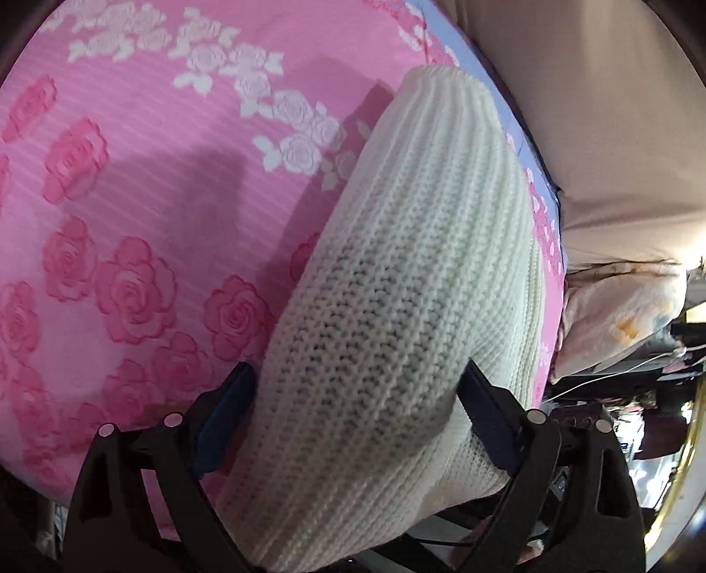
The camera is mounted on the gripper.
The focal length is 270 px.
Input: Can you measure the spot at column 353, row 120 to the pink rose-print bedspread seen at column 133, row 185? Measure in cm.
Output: about 13.4 centimetres
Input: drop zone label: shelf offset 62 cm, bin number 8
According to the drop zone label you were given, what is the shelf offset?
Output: The shelf offset is 62 cm.
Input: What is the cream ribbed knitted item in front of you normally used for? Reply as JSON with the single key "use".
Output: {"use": "worn as clothing to keep warm"}
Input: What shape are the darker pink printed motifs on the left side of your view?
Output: They are shaped like open roses with rounded, layered petals.
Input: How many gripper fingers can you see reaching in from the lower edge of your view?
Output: Two fingers
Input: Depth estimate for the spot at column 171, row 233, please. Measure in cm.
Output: about 9.4 centimetres
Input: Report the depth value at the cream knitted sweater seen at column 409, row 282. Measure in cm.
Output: about 9.2 centimetres
